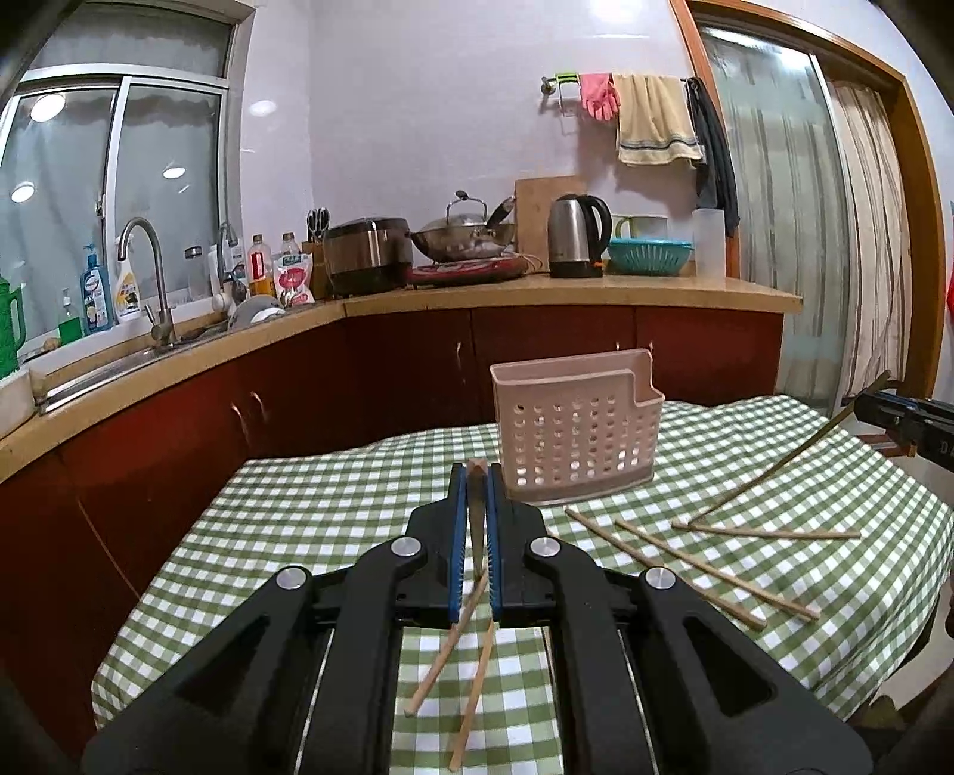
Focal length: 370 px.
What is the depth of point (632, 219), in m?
0.948
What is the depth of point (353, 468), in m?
0.486
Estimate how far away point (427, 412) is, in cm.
95.3
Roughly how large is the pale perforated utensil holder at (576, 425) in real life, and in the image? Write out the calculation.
Actual size ≈ 15.9 cm
Opposite edges: (574, 356), (590, 498)
Size in the image = √((590 − 574)² + (498 − 356)²) = 143 px
